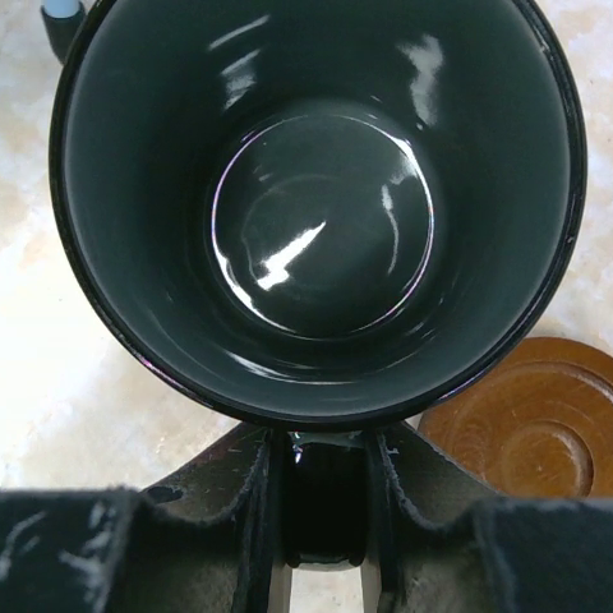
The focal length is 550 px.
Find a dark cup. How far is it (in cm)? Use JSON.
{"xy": [318, 152], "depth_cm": 15.4}
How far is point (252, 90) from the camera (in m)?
0.132
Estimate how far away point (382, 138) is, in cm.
15.1
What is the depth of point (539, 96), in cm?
9.9
